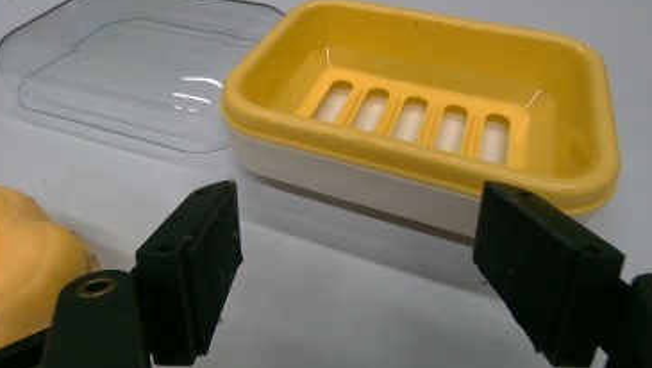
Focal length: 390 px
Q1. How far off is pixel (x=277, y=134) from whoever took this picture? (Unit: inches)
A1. Around 4.9 in

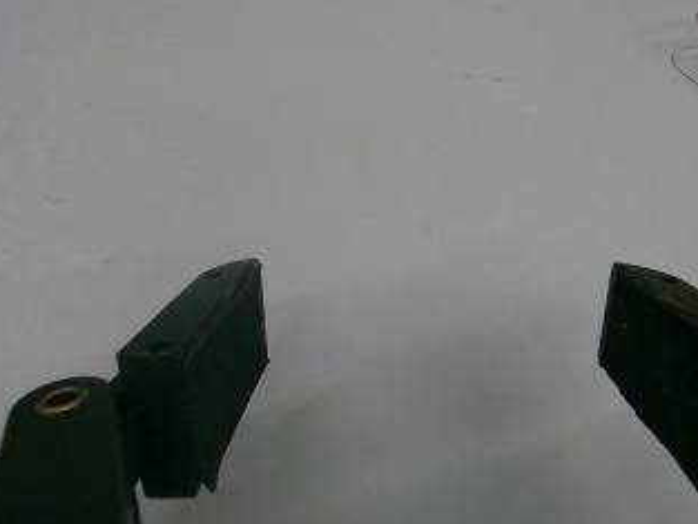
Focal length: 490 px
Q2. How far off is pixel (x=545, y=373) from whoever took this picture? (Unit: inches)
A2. Around 6.2 in

